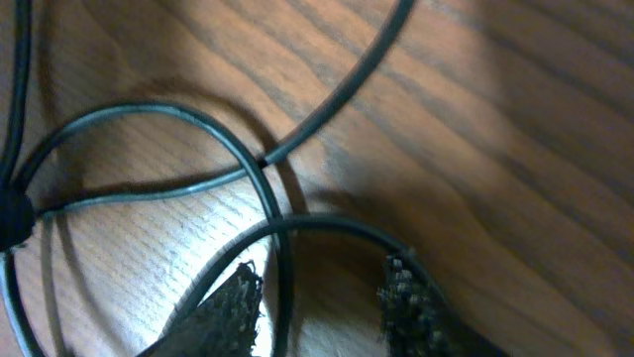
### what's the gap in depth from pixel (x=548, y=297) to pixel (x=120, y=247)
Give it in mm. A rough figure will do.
24 millimetres

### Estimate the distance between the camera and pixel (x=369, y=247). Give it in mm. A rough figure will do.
101 millimetres

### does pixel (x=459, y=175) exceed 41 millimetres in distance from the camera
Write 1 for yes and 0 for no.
1

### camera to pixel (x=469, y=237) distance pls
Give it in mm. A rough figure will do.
96 millimetres

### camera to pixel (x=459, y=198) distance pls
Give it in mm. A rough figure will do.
96 millimetres

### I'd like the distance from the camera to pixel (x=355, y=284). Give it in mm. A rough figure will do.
102 millimetres

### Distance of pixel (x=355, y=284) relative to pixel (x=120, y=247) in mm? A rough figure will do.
85 millimetres

